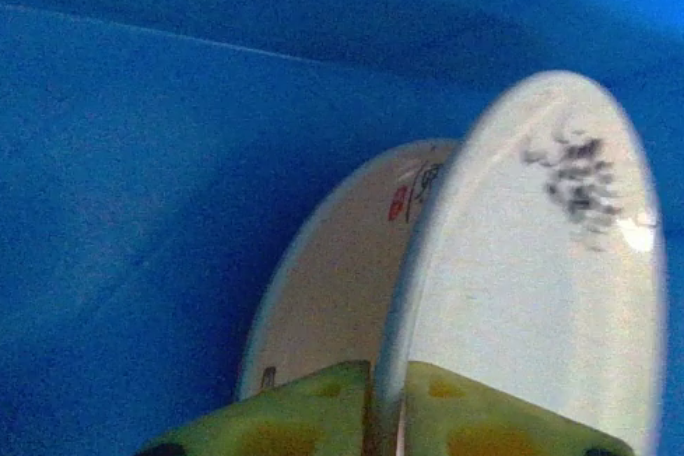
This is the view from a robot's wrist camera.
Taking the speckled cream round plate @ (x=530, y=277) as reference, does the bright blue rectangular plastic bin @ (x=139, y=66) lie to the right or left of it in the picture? left
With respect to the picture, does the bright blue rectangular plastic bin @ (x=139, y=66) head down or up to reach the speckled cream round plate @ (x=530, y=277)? down
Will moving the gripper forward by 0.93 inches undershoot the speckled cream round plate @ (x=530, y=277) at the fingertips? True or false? true
